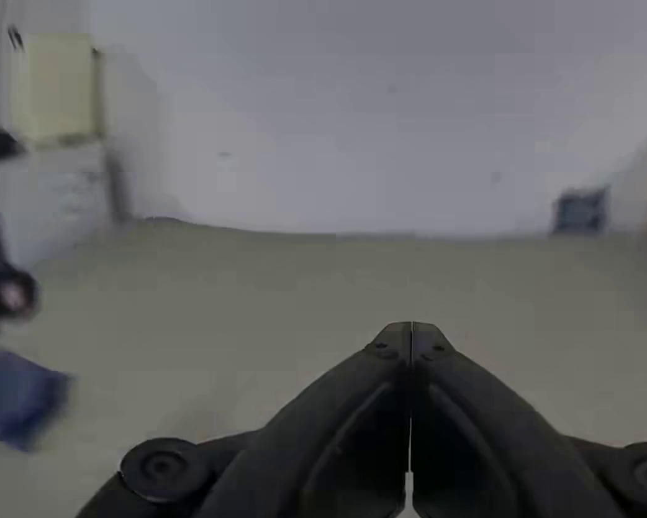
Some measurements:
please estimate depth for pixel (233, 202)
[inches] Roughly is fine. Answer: Its depth is about 51 inches.
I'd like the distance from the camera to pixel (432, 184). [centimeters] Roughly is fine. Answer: It's 107 centimeters away.
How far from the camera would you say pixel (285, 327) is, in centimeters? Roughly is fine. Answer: Depth: 74 centimeters.
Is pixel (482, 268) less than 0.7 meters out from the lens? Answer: No.
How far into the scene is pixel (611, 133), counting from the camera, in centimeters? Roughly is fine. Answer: Approximately 82 centimeters.
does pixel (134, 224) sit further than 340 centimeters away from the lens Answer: No.
